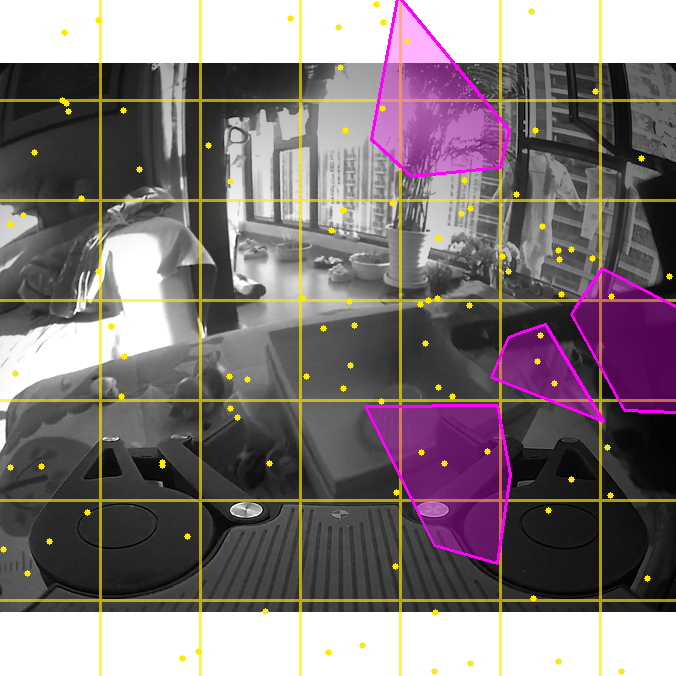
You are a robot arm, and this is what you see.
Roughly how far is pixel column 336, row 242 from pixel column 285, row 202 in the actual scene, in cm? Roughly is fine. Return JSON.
{"result_cm": 110}
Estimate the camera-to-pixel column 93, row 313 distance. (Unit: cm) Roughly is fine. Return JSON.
{"result_cm": 69}
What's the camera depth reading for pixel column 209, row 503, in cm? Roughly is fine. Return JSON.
{"result_cm": 6}
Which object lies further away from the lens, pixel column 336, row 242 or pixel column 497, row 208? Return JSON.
{"result": "pixel column 336, row 242"}
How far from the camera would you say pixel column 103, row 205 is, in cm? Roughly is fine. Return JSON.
{"result_cm": 103}
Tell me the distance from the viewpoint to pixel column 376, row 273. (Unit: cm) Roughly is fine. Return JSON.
{"result_cm": 225}
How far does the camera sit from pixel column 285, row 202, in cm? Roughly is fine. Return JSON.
{"result_cm": 339}
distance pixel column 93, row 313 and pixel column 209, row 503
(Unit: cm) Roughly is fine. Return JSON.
{"result_cm": 91}
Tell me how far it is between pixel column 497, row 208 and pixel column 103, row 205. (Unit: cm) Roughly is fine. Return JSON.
{"result_cm": 227}
